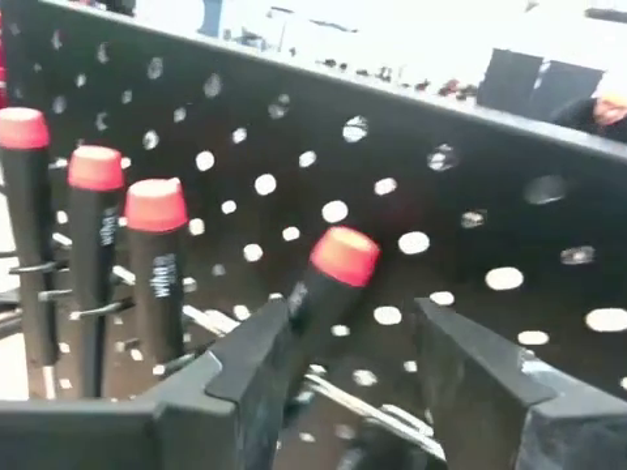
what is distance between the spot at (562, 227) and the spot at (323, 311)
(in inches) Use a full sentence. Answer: A string stretched from the spot at (562, 227) to the spot at (323, 311) would measure 2.5 inches.
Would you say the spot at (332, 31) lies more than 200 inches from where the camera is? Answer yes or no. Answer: no
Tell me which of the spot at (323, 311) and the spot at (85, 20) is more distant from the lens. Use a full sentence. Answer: Of the spot at (323, 311) and the spot at (85, 20), the one sitting further away is the spot at (85, 20).
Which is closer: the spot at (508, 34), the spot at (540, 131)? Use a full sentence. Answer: Of the spot at (540, 131) and the spot at (508, 34), the one nearer the lens is the spot at (540, 131).
